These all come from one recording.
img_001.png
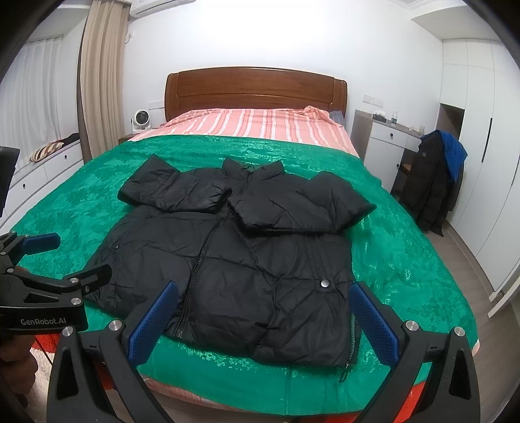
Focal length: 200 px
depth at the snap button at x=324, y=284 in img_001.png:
0.29 meters
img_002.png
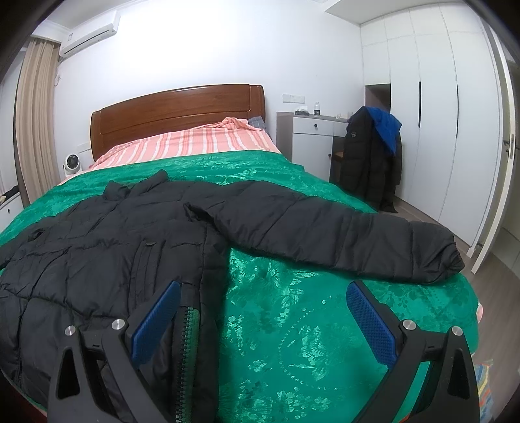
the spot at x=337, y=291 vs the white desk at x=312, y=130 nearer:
The spot at x=337, y=291
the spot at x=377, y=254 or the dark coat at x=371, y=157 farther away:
The dark coat at x=371, y=157
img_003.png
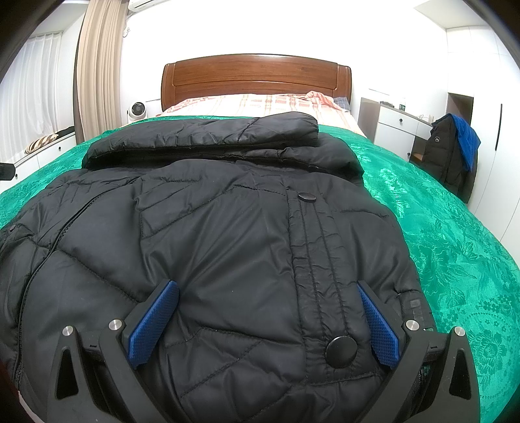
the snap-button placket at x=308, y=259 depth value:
0.10 meters
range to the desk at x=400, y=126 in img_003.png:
1.26 meters
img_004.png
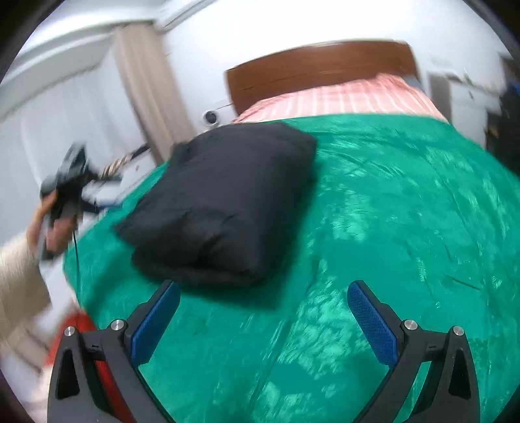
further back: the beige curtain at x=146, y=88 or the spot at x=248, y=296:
The beige curtain at x=146, y=88
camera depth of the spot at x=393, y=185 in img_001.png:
1.72 meters
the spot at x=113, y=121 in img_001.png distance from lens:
1.81 meters
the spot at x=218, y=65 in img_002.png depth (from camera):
1.54 meters
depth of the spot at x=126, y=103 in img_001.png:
1.87 meters
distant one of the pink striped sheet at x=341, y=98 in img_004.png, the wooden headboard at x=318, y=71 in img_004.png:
The wooden headboard
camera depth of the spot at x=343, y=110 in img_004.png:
1.07 meters
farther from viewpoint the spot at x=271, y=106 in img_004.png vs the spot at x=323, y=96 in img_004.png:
The spot at x=271, y=106 in img_004.png
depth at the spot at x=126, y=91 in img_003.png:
1.70 meters
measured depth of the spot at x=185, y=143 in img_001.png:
1.02 meters
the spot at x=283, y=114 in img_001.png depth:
1.62 meters
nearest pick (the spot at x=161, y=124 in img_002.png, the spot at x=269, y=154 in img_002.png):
The spot at x=269, y=154 in img_002.png
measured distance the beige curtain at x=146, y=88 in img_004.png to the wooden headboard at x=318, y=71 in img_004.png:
1.96 meters
